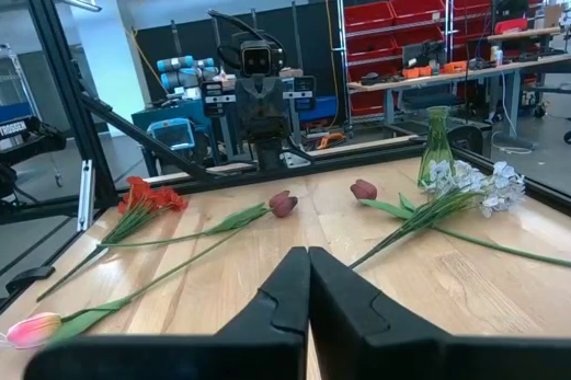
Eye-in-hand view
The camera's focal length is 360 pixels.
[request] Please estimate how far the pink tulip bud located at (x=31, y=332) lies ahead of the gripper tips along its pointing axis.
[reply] 7.2 in
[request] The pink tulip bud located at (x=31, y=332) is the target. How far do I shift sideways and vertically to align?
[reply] left 9.9 in; down 7.5 in
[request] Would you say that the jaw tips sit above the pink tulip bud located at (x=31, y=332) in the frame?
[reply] yes
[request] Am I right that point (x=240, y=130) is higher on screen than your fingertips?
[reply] yes
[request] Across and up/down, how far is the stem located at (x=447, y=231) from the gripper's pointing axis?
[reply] right 8.3 in; down 5.6 in
